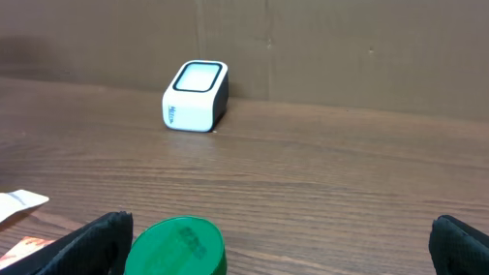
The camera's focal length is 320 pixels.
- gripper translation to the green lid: Left: 70 mm / down: 100 mm / forward: 74 mm.
